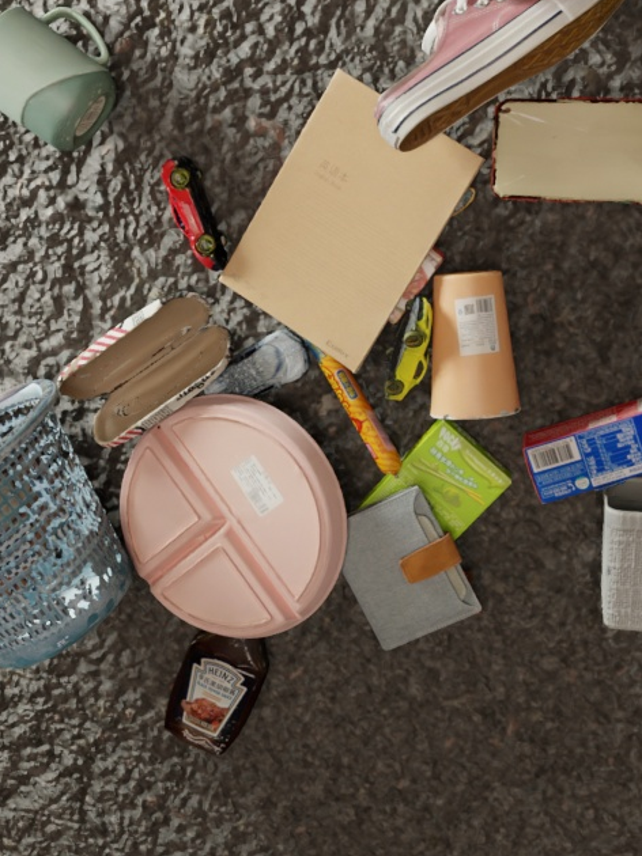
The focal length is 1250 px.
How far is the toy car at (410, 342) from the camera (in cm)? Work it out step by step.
Edges: (428, 297), (399, 401)
Actual span ≈ 9.3 cm
Span in the image = √((428 − 399)² + (401 − 297)²) = 108 px
Depth = focal length × actual span / span in the image = 1250 × 9.3 / 108 = 107.6 cm
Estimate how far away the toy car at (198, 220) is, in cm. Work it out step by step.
Edges: (173, 158), (214, 270)
Actual span ≈ 10.5 cm
Span in the image = √((214 − 173)² + (270 − 158)²) = 119 px
Depth = focal length × actual span / span in the image = 1250 × 10.5 / 119 = 110.3 cm
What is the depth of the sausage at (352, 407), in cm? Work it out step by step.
Edges: (313, 345), (390, 475)
Actual span ≈ 13.5 cm
Span in the image = √((390 − 313)² + (475 − 345)²) = 151 px
Depth = focal length × actual span / span in the image = 1250 × 13.5 / 151 = 111.8 cm
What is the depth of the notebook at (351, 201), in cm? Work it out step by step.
Edges: (447, 136), (318, 348)
Actual span ≈ 21.2 cm
Span in the image = √((447 − 318)² + (348 − 136)²) = 248 px
Depth = focal length × actual span / span in the image = 1250 × 21.2 / 248 = 106.9 cm
